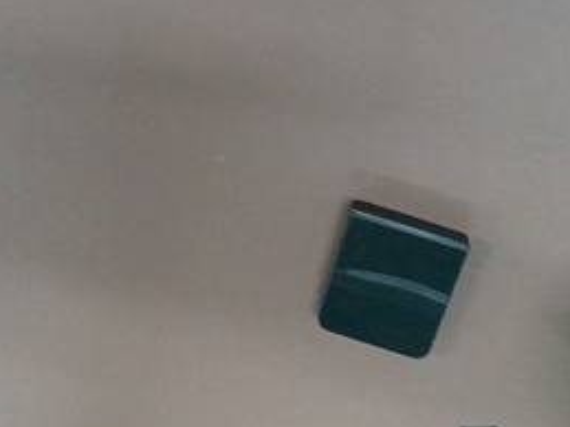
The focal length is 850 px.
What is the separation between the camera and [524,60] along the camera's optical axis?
1.500ft

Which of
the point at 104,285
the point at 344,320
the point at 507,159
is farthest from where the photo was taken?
the point at 104,285

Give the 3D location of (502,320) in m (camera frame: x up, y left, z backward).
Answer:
(-0.063, -0.131, -0.523)

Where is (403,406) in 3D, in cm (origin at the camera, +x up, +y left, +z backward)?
(-12.2, -7.6, -56.0)

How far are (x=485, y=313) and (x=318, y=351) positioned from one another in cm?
10.8

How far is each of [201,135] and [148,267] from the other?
100 mm

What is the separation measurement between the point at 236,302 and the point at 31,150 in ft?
0.531

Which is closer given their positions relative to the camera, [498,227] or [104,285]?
[498,227]

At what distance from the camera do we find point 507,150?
48.0 cm

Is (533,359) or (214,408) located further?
(214,408)

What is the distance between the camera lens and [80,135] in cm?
52.4

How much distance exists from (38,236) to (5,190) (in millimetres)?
37

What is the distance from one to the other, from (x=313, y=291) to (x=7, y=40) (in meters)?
0.243

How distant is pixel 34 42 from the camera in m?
0.504

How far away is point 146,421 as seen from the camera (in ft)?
1.979

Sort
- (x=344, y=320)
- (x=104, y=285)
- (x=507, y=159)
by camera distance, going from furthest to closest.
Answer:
(x=104, y=285) > (x=344, y=320) > (x=507, y=159)

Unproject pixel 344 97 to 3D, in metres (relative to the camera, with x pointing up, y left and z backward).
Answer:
(0.067, -0.034, -0.485)

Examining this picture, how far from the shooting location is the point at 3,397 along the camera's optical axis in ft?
2.028

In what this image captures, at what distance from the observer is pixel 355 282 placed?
515 mm

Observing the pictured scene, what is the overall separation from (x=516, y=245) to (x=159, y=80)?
0.230 meters

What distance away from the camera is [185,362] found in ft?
1.892

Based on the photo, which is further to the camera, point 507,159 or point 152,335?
point 152,335

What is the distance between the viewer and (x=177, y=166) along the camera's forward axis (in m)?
0.520
